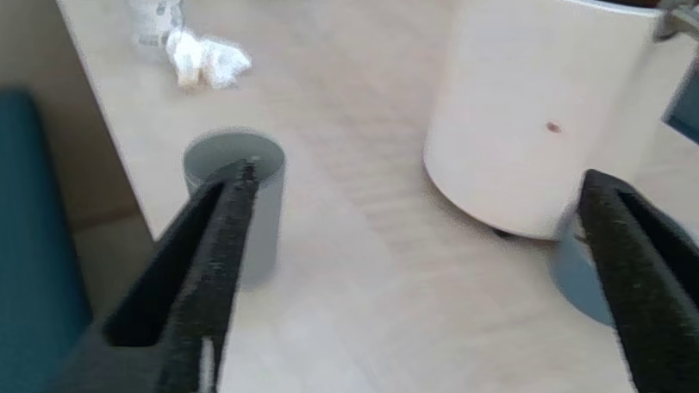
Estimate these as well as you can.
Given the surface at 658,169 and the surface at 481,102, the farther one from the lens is the surface at 658,169.
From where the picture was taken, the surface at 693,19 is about 38.7 cm away.
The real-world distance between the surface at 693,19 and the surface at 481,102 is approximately 17.0 cm.
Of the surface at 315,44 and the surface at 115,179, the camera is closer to the surface at 315,44.
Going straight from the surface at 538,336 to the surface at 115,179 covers 128.6 cm.
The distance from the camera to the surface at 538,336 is 47.3 cm.
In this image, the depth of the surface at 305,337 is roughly 45.3 cm.
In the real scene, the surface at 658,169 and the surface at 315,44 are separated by 50.3 cm, point to point.
